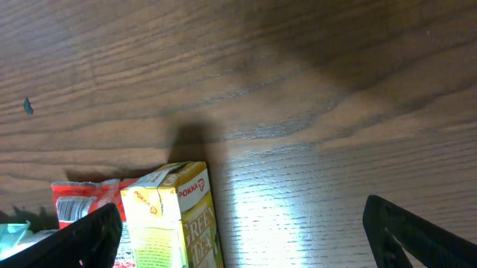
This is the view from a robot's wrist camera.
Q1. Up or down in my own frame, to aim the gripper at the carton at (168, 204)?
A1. down

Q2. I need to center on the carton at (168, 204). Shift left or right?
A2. left

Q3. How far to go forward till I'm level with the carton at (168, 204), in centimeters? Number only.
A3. 3.9

